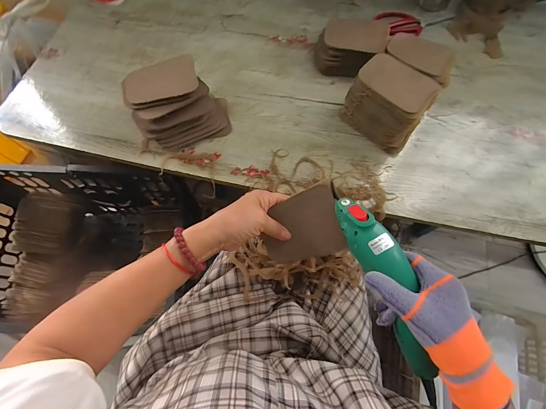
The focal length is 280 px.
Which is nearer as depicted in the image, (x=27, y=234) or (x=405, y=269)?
(x=405, y=269)

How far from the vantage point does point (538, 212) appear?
482mm

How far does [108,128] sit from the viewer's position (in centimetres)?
52.8

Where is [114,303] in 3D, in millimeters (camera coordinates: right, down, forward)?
(-160, 100, 281)

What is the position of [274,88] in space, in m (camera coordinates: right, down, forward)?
(0.004, -0.243, 0.583)

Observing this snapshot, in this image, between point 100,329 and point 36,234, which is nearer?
point 100,329

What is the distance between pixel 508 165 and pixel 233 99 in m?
0.541

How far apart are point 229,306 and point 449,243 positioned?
908 millimetres

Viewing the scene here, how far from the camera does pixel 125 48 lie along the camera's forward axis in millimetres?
607

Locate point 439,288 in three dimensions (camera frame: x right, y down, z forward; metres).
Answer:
(0.161, 0.082, 0.269)

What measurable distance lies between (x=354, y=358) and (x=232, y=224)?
0.285 m

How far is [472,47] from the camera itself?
636 millimetres

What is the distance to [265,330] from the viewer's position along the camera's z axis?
14.60 inches

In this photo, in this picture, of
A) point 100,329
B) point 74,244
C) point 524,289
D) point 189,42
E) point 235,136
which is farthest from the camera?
point 524,289

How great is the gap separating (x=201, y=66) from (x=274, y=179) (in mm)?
309

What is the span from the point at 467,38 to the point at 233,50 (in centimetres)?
54.2

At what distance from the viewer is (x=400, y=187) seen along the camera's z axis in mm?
501

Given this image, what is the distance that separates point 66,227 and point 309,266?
62.8 centimetres

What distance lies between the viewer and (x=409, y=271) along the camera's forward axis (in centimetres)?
29.5

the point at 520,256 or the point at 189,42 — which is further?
the point at 520,256

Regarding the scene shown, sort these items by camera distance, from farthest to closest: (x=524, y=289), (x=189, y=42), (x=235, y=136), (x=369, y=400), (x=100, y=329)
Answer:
1. (x=524, y=289)
2. (x=189, y=42)
3. (x=235, y=136)
4. (x=100, y=329)
5. (x=369, y=400)

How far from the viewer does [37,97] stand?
55.0 cm

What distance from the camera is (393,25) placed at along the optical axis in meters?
0.646
